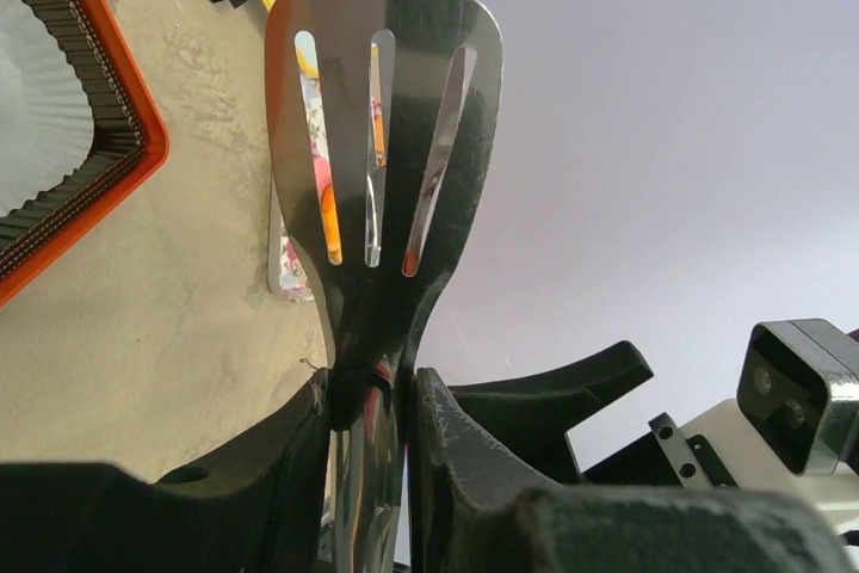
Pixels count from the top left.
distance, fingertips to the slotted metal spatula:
0.062 meters
